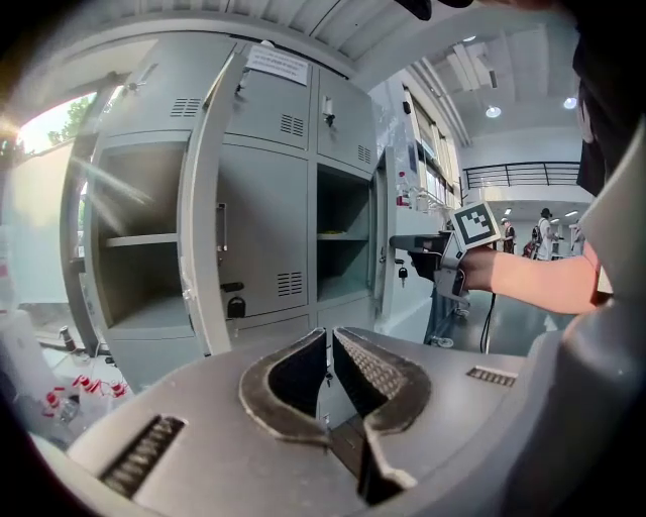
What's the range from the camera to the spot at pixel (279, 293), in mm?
383 millimeters.
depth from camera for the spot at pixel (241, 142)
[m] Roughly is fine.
0.29 meters.
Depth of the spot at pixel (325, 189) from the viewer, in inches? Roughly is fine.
26 inches.
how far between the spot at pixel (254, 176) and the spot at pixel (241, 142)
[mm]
93 millimeters.
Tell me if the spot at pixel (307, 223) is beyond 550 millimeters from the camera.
No.
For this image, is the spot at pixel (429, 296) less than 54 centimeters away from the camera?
No.
